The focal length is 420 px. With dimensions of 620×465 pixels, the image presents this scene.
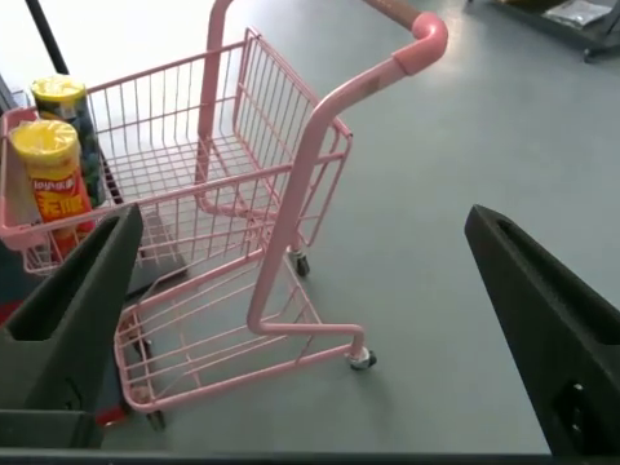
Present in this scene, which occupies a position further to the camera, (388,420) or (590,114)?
(590,114)

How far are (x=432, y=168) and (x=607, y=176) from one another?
72.0cm

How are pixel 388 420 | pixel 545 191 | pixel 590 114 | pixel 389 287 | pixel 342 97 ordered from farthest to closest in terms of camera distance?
1. pixel 590 114
2. pixel 545 191
3. pixel 389 287
4. pixel 388 420
5. pixel 342 97

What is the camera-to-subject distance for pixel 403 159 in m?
1.797

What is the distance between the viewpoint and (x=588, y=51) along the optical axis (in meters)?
2.493

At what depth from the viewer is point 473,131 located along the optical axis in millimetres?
1973

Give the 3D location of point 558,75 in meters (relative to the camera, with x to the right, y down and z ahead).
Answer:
(1.310, -0.833, 2.377)

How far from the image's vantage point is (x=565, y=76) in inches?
93.31

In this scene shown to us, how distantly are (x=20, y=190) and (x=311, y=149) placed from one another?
44.5 cm

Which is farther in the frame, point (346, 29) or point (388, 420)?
point (346, 29)

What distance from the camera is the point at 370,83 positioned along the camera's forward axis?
50.0cm

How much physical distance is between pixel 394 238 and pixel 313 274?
331mm

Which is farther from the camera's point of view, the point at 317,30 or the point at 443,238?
the point at 317,30

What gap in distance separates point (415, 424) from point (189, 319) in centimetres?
66.1

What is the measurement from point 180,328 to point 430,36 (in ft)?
3.181

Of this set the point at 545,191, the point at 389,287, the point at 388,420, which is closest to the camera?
the point at 388,420

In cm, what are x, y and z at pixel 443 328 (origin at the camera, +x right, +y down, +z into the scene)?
(39.1, 28.5, 129.4)

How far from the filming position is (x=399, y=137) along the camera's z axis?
189.9cm

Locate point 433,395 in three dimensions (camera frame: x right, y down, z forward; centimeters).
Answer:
(32.3, 43.3, 115.4)

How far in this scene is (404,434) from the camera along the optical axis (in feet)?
3.536

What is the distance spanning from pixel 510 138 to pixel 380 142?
23.28 inches

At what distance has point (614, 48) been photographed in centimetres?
251.7

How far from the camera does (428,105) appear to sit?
2091 millimetres
